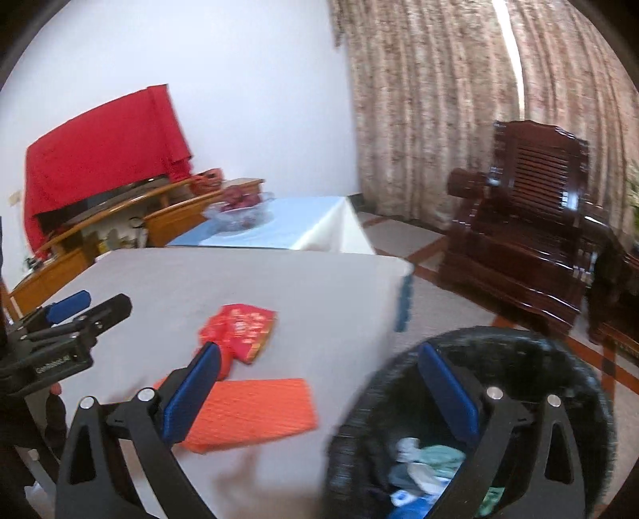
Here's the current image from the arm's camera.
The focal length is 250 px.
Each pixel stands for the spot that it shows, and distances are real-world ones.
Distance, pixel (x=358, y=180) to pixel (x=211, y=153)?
Just about 64.9 inches.
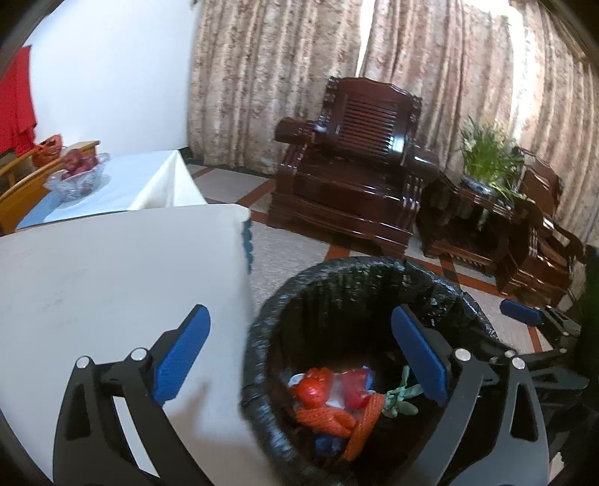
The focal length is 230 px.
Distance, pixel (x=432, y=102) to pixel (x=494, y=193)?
Just about 32.2 inches.
